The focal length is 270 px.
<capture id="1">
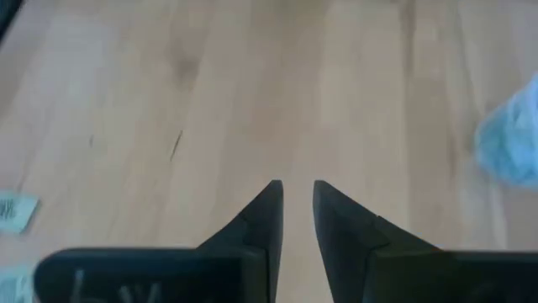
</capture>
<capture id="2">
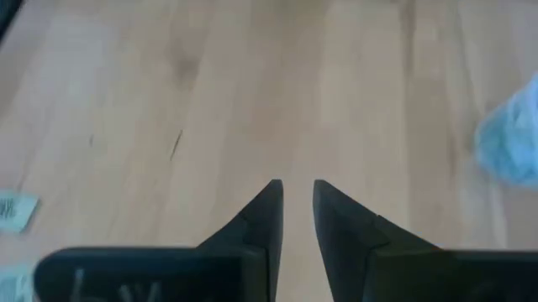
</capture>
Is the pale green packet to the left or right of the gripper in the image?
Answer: left
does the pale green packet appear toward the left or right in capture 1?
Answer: left
